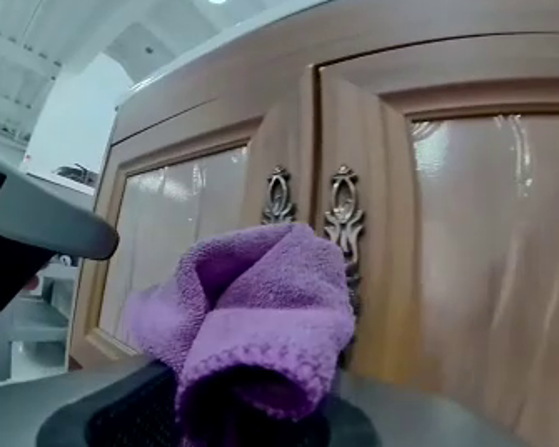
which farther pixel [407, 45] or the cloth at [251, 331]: pixel [407, 45]
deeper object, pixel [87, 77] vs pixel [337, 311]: pixel [87, 77]
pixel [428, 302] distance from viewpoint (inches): 4.4
